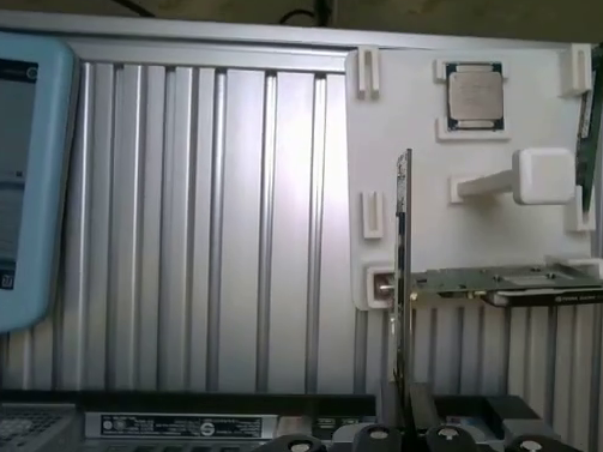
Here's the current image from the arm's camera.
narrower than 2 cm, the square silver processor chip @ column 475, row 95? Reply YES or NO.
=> NO
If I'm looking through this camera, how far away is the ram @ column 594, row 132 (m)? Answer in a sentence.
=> From the viewpoint of this photo, the ram @ column 594, row 132 is 0.358 m away.
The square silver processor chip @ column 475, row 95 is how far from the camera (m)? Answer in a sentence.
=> The camera is separated from the square silver processor chip @ column 475, row 95 by 0.363 m.
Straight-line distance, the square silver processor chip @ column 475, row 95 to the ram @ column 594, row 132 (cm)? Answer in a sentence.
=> A string stretched from the square silver processor chip @ column 475, row 95 to the ram @ column 594, row 132 would measure 9.5 cm.
